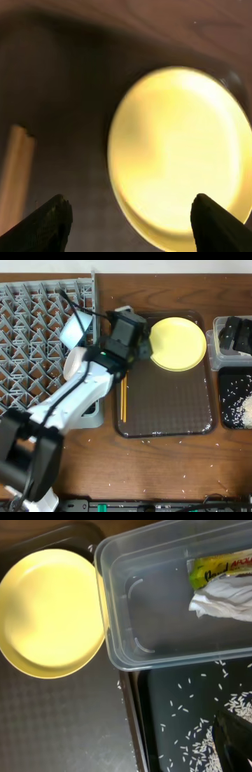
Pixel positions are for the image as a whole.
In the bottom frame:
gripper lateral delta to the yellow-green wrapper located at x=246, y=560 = Right 0.170 m
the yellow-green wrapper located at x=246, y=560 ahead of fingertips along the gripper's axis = 0.205 m
